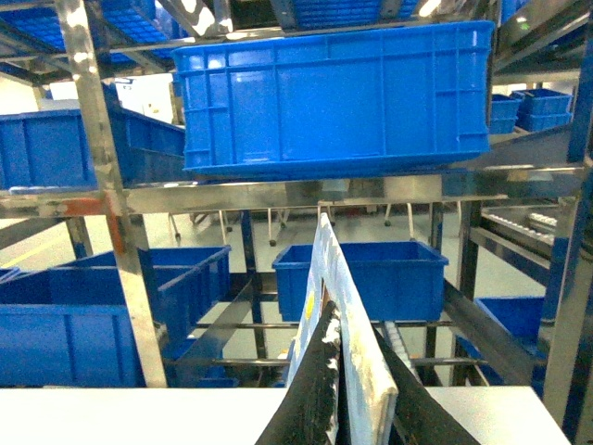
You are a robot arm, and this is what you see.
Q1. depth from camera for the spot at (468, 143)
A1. 465 millimeters

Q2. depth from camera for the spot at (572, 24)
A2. 700 millimeters

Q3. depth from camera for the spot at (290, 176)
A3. 521 millimeters

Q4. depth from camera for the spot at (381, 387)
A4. 68 millimeters

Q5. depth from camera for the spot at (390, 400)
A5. 66 millimeters

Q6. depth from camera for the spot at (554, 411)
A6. 607 millimeters

